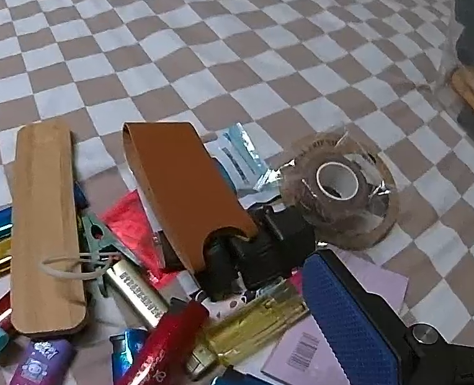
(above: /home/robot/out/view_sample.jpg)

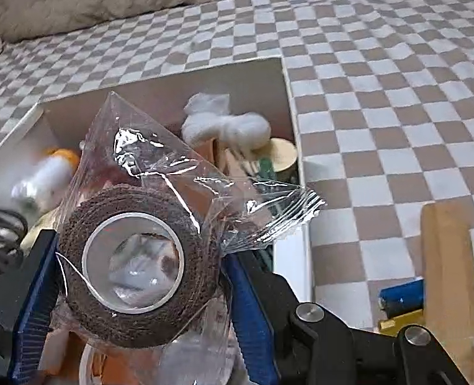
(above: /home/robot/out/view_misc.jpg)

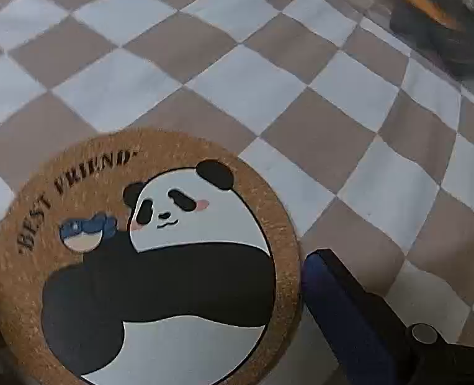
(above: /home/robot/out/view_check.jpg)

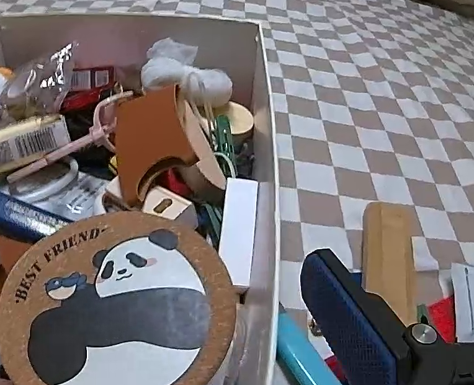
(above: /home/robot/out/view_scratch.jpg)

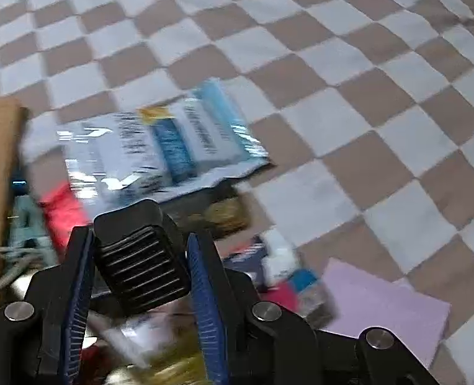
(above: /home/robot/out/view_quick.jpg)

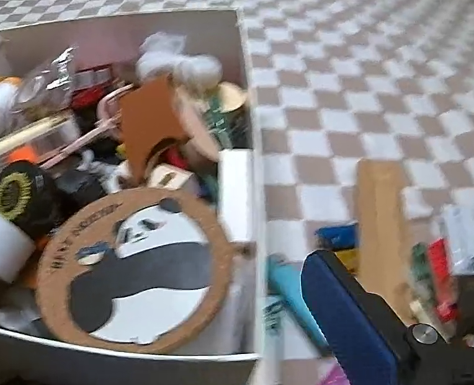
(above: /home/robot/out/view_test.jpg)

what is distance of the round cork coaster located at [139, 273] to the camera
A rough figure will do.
7 inches
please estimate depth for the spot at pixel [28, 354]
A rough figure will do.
6 inches
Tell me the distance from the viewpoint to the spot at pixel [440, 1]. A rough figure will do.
25 inches
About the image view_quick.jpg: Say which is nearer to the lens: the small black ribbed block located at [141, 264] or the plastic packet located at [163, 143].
The small black ribbed block
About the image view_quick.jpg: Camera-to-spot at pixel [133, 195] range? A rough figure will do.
7 inches
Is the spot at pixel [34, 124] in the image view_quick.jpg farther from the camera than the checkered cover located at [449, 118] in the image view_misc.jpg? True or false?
False
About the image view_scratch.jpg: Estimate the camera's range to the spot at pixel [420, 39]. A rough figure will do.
25 inches
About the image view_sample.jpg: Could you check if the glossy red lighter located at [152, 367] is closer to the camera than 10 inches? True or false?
True
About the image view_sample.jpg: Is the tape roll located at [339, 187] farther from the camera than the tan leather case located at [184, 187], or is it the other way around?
The tape roll
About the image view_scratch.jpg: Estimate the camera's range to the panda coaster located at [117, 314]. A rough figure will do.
5 inches
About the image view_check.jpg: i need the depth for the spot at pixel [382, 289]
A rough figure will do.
5 inches
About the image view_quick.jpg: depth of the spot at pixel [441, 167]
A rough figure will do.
8 inches
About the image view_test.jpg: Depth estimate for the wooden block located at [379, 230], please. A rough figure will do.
11 inches
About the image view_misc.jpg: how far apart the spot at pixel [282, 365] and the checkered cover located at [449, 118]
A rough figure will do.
16 inches
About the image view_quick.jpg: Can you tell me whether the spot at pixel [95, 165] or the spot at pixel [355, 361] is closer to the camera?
The spot at pixel [355, 361]
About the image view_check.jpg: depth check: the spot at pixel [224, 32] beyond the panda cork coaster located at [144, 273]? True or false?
True
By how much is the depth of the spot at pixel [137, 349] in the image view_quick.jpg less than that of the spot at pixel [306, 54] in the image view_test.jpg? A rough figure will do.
13 inches
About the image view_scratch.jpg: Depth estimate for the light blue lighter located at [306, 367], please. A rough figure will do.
8 inches
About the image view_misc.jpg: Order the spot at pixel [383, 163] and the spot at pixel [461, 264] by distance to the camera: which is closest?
The spot at pixel [461, 264]
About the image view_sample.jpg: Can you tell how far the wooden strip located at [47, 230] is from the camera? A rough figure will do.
8 inches
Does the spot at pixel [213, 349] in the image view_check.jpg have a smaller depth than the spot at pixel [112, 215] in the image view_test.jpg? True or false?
True
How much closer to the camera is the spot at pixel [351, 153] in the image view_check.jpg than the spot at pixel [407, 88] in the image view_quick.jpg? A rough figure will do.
3 inches
